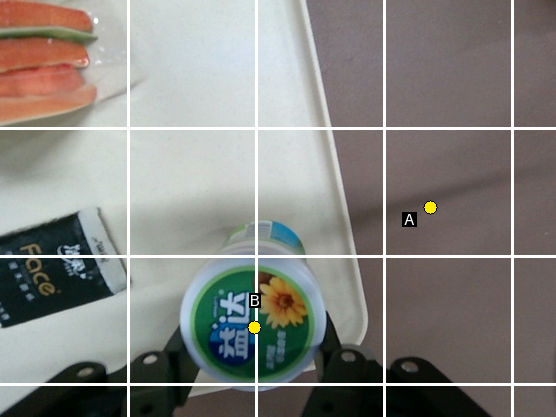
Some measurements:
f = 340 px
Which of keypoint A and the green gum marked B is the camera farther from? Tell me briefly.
That would be keypoint A.
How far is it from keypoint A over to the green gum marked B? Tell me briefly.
I'd say 15.3 centimeters.
